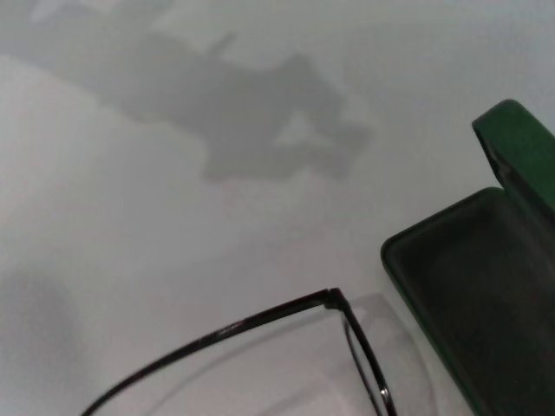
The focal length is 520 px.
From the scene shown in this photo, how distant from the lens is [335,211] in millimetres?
241

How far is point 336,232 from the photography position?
23.7cm

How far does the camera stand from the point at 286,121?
0.27 m

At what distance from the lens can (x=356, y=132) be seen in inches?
10.10

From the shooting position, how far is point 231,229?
247 mm

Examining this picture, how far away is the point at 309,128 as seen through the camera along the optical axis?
26.3 centimetres

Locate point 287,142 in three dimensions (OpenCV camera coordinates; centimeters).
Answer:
(0.2, -3.3, 26.2)

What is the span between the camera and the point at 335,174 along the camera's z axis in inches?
9.80

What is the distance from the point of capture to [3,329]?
249 millimetres

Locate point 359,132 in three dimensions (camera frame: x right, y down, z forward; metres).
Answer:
(0.037, -0.038, 0.256)

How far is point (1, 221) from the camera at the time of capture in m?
0.28

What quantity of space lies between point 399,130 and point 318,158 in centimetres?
4.1

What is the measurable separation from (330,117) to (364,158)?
29 mm

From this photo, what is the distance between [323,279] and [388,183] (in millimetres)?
54

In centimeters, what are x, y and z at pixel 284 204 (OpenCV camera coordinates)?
(0.1, -0.2, 24.8)
